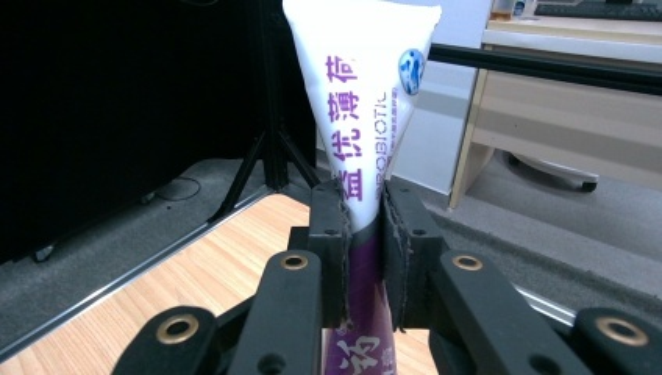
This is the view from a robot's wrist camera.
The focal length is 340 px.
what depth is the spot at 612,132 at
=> 1023 mm
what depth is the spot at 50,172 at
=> 1152 mm
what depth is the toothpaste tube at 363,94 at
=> 84 mm
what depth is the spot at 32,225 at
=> 1173 mm
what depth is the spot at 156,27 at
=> 1241 mm
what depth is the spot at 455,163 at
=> 1356 mm
